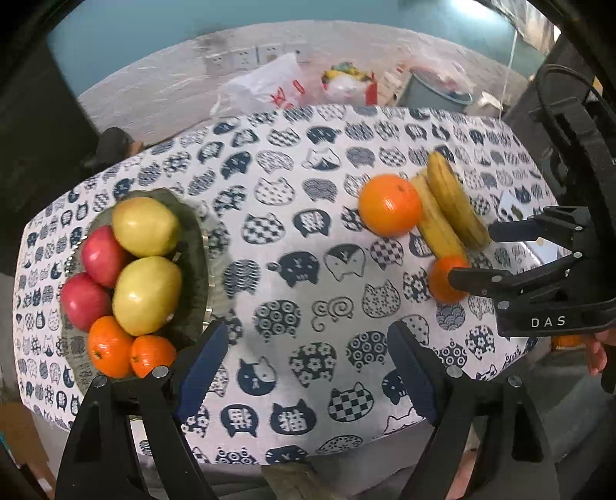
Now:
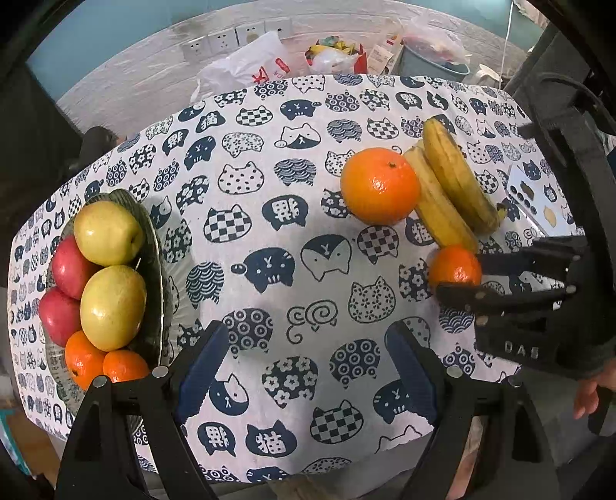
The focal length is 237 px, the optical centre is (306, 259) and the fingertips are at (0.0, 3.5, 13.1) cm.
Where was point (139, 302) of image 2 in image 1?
[176, 290]
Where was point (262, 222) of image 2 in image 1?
[293, 230]
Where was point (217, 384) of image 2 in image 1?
[246, 366]
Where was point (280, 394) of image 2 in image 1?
[304, 375]
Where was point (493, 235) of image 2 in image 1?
[484, 251]
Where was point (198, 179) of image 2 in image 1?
[235, 189]
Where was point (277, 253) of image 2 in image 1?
[305, 256]
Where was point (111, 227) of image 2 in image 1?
[155, 221]
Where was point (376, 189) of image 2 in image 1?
[388, 207]
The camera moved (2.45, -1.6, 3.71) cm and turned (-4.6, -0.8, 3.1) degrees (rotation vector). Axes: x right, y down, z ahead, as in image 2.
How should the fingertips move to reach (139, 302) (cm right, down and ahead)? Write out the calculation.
In image 1: (176, 290)
Lens distortion: too large to triangulate
Depth ≈ 15.7 cm
Right of the camera ≈ -13.7 cm
Down from the camera ≈ 3.5 cm
From the fingertips = (right, down, depth) - fingertips = (-13.7, 3.5, 15.7) - (0.0, 3.5, 13.1) = (-13.7, 0.0, 2.6) cm
Between the fingers? no
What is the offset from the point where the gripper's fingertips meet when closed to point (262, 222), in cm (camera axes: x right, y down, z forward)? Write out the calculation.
In image 1: (293, 230)
Lens distortion: small
Without the rotation = (293, 230) rotated by (4.6, 0.8, -3.1) degrees = (294, 211)
Shift in x = 294 - 262 = 32 px
Pixels from centre = 294 - 306 = -12 px
Depth = (focal length × move right - pixels from centre × move ahead) / shift = (237 × 2.45 - (-12) × 3.71) / 32 = (580.65 - (-44.52)) / 32 = 625.17 / 32 = 19.5 cm
Right of the camera = (x - centre x) × depth / focal length = (262 - 306) × 19.5 / 237 = -3.6 cm
Down from the camera = (y - centre y) × depth / focal length = (222 - 259) × 19.5 / 237 = -3.0 cm
From the fingertips = (right, down, depth) - fingertips = (-3.6, -3.0, 19.5) - (0.0, 3.5, 13.1) = (-3.6, -6.5, 6.4) cm
Between the fingers? no
